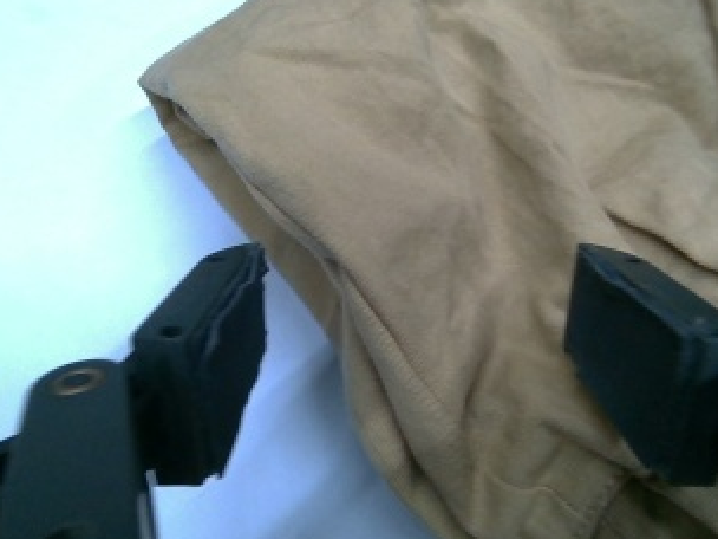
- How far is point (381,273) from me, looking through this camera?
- Approximately 3.9 in.
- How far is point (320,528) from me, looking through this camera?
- Approximately 4.4 in.
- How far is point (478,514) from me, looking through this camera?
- Approximately 3.8 in.
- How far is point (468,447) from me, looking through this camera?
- Approximately 4.0 in.
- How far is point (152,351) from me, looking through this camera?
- Approximately 2.7 in.
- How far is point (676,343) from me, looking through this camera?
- Approximately 2.7 in.
